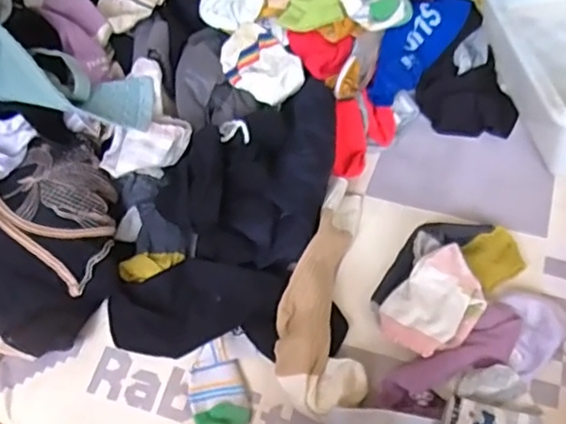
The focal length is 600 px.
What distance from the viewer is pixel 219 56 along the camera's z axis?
65.8cm

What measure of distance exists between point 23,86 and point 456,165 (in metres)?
0.463

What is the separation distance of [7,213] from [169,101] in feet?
0.639

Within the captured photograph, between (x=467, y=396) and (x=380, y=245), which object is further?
(x=380, y=245)

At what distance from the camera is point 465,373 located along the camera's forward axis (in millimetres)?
515

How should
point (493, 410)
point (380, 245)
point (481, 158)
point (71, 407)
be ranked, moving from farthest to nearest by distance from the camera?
point (481, 158) > point (380, 245) > point (71, 407) > point (493, 410)

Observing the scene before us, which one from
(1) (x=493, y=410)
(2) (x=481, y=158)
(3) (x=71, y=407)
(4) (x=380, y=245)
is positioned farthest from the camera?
(2) (x=481, y=158)

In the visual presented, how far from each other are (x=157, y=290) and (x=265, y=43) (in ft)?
0.965

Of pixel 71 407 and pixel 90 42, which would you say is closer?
pixel 71 407

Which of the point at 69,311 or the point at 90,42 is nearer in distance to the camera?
the point at 69,311

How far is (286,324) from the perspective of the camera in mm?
547

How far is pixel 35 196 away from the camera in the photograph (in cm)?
56.9

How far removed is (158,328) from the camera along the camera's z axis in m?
0.569

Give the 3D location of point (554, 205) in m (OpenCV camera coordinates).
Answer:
(0.289, -0.006, 0.643)

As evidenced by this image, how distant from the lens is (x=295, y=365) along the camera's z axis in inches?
20.00

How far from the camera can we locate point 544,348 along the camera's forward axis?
53.2 centimetres

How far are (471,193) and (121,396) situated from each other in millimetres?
420

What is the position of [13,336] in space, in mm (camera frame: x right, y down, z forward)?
(-246, 114, 550)

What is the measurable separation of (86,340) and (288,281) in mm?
203

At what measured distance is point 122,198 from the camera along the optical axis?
2.031 ft

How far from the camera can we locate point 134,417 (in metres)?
0.541

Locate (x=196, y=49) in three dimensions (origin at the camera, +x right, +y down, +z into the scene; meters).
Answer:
(-0.093, -0.176, 0.652)

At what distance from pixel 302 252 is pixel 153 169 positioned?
0.560 ft
